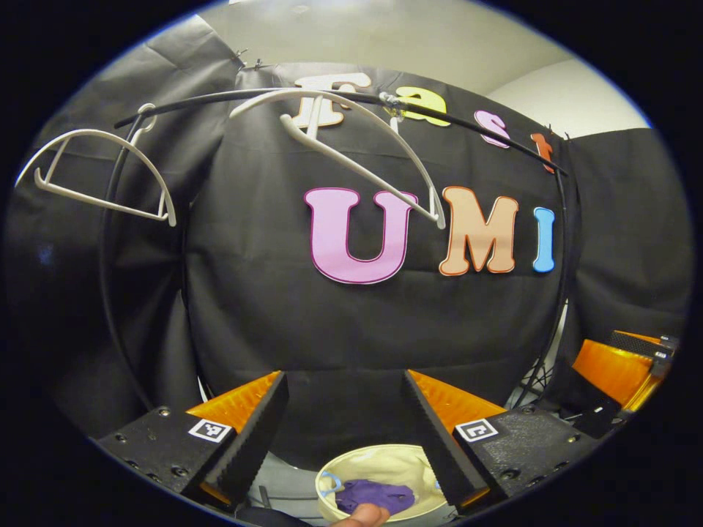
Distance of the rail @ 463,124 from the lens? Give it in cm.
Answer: Roughly 27.5 cm from the viewpoint.
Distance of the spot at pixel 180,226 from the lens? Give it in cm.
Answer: Roughly 47.3 cm from the viewpoint.
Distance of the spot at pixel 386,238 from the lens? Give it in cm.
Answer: Roughly 60.6 cm from the viewpoint.
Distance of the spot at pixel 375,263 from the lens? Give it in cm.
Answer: Roughly 60.7 cm from the viewpoint.
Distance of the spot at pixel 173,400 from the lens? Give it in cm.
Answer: Roughly 35.8 cm from the viewpoint.
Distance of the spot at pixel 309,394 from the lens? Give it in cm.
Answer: Roughly 57.7 cm from the viewpoint.
